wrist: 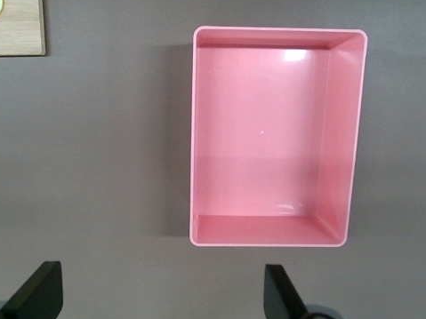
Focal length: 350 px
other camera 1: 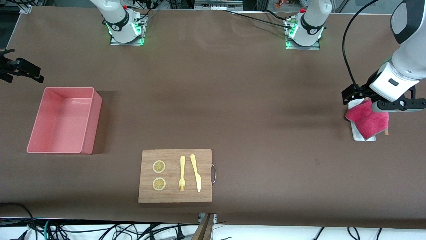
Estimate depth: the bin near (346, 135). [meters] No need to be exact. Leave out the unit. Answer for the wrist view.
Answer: 0.52
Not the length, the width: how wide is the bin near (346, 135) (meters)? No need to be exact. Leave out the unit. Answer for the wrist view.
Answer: 0.26
